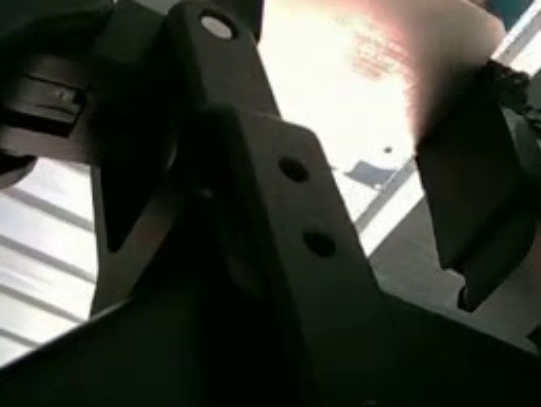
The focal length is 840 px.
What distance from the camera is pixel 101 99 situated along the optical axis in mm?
104

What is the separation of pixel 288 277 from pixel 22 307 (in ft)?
1.683

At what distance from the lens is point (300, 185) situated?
0.277ft

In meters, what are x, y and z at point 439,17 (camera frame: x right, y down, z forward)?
(0.028, -0.031, 0.137)

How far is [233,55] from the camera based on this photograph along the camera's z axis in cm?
10.3

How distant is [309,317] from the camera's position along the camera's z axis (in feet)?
0.232

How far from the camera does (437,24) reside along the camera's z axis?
13.8cm

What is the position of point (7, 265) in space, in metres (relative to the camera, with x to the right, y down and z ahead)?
(-0.163, 0.037, 0.532)

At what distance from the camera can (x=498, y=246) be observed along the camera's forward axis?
12.8cm

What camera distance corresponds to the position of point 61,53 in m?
0.100

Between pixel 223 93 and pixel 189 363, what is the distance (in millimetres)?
34

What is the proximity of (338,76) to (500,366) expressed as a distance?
0.070 meters

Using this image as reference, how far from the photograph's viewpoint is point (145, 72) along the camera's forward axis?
104 millimetres

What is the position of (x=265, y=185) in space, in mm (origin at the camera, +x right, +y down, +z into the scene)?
(0, -2, 81)

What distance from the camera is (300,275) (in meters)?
0.074
